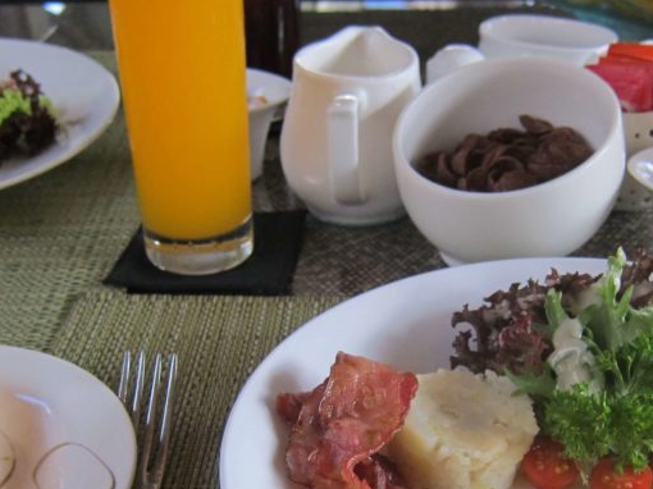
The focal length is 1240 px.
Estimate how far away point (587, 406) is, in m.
0.471
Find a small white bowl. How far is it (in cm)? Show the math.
Pixel: (521, 208)
Edge pixels: (401, 195), (621, 122)
Apparent span = √((621 − 401)² + (195 − 122)²) = 232 px
Physical span ≈ 11.2 cm
Depth = focal length × physical span ÷ apparent span = 1240 × 11.2 ÷ 232 = 59.9 cm
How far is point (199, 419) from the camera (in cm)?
53.4
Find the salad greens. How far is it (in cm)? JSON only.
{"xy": [625, 360], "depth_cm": 48.6}
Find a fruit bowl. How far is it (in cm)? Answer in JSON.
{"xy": [636, 18], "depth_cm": 83.4}
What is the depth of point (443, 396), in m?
0.495
